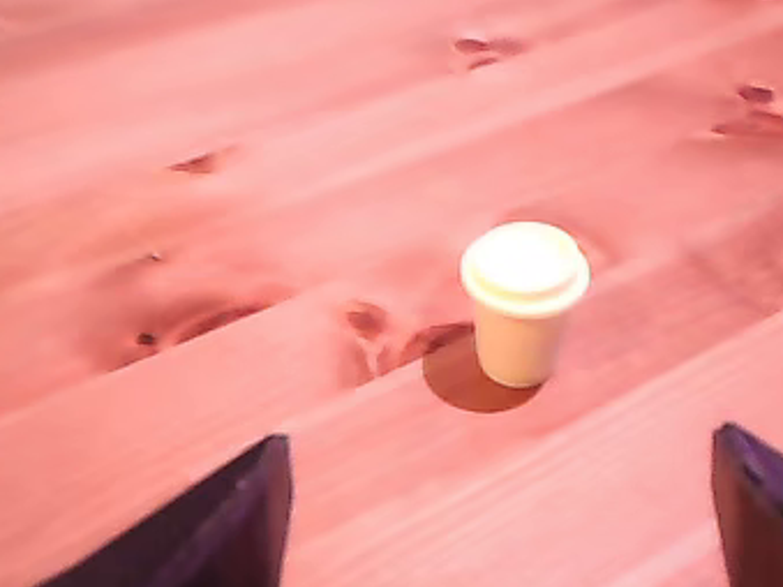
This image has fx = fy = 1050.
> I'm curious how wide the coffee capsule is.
1 inch
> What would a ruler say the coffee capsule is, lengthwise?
2 inches
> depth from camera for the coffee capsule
11 inches
